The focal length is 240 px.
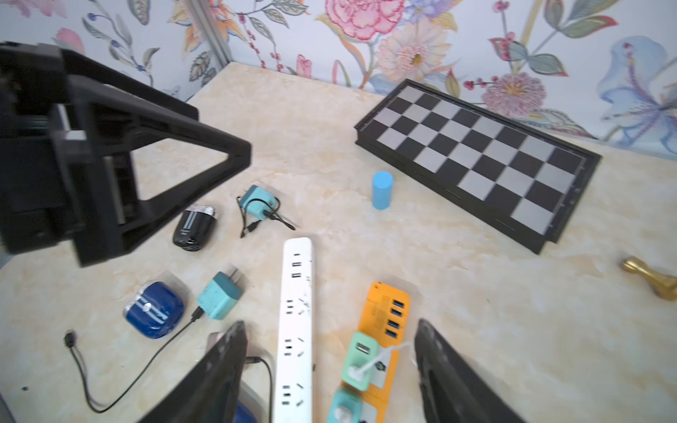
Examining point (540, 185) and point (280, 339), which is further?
point (540, 185)

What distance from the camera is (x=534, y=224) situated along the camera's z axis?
0.299 metres

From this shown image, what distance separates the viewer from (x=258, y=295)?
13.26 inches

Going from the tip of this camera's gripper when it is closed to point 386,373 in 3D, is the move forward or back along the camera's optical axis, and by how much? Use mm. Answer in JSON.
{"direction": "forward", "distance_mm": 152}

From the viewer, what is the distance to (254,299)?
1.097ft

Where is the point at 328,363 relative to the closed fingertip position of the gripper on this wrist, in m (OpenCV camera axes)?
(-0.003, 0.129, 0.189)

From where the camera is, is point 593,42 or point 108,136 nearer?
point 108,136

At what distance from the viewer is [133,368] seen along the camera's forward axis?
31.0cm

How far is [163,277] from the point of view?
0.371 m

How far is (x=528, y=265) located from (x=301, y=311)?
0.300 m

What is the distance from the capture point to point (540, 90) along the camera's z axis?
398 millimetres

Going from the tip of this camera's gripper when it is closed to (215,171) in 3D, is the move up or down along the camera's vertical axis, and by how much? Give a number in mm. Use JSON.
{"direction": "up", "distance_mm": 66}

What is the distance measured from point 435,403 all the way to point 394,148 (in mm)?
353

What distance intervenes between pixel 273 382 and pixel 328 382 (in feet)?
0.214

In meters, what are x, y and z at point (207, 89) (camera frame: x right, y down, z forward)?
(-0.328, -0.283, 0.630)

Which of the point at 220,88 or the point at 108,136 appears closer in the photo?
the point at 108,136

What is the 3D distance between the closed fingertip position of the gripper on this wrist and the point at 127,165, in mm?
106

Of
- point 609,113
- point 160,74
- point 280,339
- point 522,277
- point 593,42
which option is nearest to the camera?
point 280,339

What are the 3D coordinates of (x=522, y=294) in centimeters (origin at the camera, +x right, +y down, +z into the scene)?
(24.0, 10.6, 29.5)

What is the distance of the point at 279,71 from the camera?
0.653m

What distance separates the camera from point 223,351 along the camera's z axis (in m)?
0.079

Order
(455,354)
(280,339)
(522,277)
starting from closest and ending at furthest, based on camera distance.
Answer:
(455,354) → (280,339) → (522,277)

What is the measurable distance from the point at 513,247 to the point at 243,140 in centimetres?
36.9

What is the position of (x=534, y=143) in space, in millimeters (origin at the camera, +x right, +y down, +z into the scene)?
(311, -85, 360)

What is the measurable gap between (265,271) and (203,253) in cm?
11.3

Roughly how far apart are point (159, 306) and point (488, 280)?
43.5cm

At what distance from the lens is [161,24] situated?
1.873 feet
